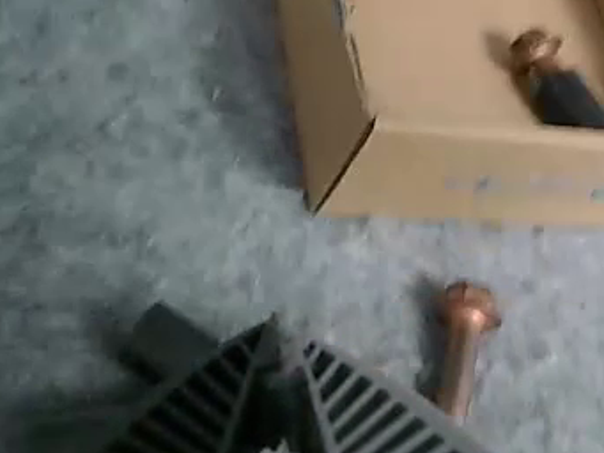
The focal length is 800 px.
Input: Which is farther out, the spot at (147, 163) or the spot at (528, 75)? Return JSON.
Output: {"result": "spot at (528, 75)"}
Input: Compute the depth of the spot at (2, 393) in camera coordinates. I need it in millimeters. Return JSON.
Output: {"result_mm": 187}
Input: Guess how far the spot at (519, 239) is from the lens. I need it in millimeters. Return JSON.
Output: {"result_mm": 260}
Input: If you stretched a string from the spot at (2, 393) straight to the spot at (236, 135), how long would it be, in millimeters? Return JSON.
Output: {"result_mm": 101}
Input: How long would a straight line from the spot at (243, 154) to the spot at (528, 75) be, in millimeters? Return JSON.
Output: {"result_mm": 121}
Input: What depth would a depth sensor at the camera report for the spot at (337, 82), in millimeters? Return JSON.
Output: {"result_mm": 219}
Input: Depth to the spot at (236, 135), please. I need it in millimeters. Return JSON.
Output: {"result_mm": 245}
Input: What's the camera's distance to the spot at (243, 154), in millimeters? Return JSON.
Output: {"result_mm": 243}
